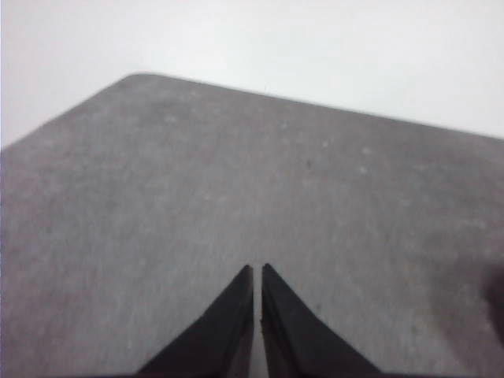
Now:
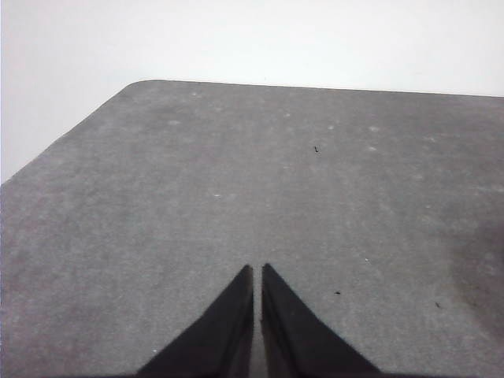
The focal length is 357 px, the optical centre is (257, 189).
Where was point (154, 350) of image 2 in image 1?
[130, 344]
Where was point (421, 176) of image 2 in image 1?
[408, 203]
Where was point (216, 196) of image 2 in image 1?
[207, 197]
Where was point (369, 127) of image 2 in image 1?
[362, 149]
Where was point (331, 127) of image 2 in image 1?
[325, 144]
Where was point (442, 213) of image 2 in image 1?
[425, 241]
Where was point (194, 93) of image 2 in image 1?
[193, 92]
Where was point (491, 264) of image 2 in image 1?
[467, 296]
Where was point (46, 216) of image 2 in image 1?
[31, 196]
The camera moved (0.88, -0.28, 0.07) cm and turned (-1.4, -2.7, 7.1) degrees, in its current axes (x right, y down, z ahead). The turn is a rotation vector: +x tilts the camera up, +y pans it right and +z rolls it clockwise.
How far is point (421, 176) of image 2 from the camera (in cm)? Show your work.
Same point in image 1: (408, 203)
Lens distortion: small
With the camera's turn undone = (408, 203) rotated by (1.4, 2.7, -7.1) degrees = (428, 174)
Parallax in x = 428 - 421 = 7 px, too small to triangulate
Estimated depth ≈ 43.3 cm
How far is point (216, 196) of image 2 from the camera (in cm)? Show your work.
Same point in image 1: (207, 197)
Lens distortion: small
With the camera's turn undone = (207, 197) rotated by (1.4, 2.7, -7.1) degrees = (225, 193)
Parallax in x = 225 - 216 = 9 px, too small to triangulate
Estimated depth ≈ 38.3 cm
